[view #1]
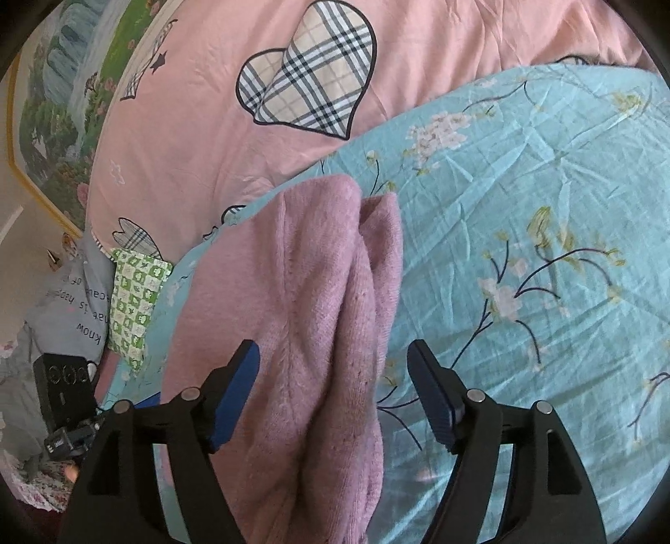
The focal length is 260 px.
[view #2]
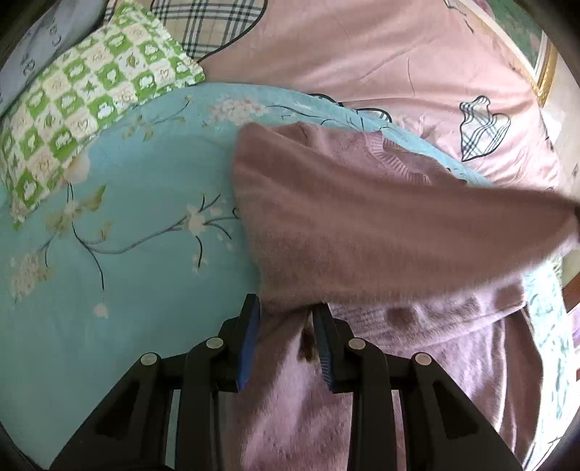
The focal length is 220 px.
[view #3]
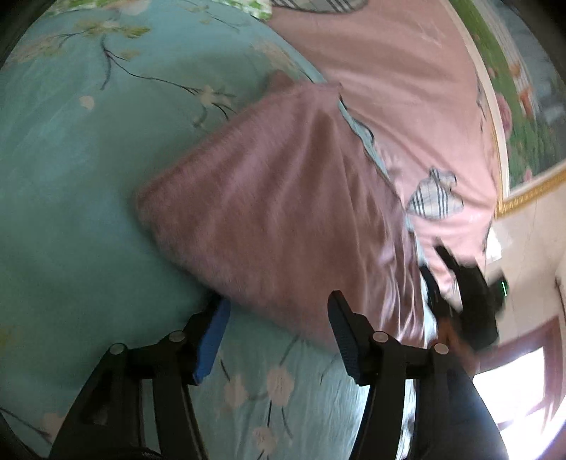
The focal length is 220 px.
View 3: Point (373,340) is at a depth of 2.8 inches.
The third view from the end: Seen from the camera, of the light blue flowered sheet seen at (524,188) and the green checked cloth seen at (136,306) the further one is the green checked cloth.
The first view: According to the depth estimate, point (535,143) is 5.1 inches from the camera.
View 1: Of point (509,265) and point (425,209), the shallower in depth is point (509,265).
